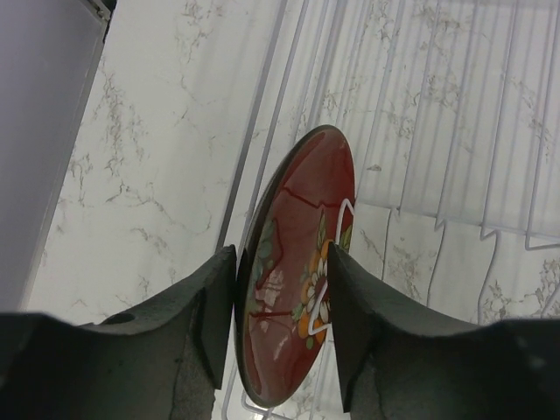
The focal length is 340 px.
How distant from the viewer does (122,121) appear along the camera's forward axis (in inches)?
13.10

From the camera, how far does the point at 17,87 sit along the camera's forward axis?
32.8cm

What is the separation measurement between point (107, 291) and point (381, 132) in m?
0.280

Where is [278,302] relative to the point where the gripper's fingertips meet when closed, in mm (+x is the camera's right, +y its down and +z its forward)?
(-2, 29, 30)

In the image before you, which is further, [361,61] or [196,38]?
[196,38]

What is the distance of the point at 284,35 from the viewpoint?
0.320 m

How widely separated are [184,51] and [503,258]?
1.108ft

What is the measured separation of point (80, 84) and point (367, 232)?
0.362 metres

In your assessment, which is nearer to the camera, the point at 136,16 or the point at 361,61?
the point at 361,61

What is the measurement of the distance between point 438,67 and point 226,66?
0.191 meters

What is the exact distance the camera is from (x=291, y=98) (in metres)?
0.309

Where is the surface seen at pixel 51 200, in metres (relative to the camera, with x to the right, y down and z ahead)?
(-0.243, -0.011, 0.353)

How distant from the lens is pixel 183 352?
74mm

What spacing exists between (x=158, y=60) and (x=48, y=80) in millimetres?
126

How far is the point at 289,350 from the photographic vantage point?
0.662 ft

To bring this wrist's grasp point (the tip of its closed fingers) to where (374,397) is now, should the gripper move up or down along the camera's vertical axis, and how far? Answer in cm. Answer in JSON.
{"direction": "down", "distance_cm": 2.2}

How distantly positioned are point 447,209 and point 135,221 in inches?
10.68

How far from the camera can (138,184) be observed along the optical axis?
32.0 cm

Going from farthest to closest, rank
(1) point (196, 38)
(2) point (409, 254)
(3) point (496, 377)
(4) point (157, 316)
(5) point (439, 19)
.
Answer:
(1) point (196, 38)
(5) point (439, 19)
(2) point (409, 254)
(4) point (157, 316)
(3) point (496, 377)

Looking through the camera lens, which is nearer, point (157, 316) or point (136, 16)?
point (157, 316)

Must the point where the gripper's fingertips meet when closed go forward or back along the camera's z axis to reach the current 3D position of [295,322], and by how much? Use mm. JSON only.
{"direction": "forward", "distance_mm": 55}

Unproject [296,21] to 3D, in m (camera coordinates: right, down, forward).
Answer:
(0.010, -0.178, 0.321)

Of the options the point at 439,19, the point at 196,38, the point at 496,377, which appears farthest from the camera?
the point at 196,38

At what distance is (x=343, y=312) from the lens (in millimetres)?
109

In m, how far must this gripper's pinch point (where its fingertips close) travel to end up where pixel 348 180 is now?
0.095

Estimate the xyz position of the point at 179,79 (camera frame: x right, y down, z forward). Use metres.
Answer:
(-0.102, -0.128, 0.330)

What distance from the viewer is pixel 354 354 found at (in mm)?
91
